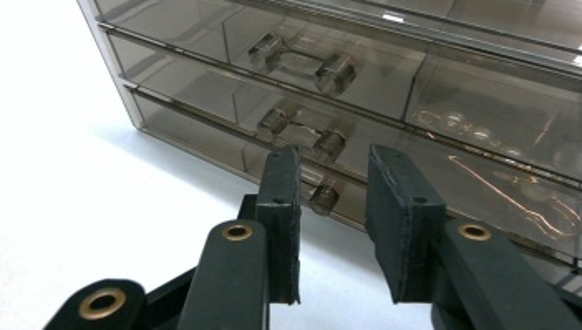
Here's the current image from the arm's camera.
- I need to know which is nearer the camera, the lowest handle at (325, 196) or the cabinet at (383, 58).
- The cabinet.
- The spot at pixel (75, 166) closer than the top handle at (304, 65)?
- Nope.
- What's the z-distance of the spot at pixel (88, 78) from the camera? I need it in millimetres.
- ~260 millimetres.
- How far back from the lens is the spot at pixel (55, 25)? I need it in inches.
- ~12 inches.
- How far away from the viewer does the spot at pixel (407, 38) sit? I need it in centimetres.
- ~10 centimetres.
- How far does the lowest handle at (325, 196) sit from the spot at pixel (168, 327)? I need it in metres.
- ~0.10 metres.
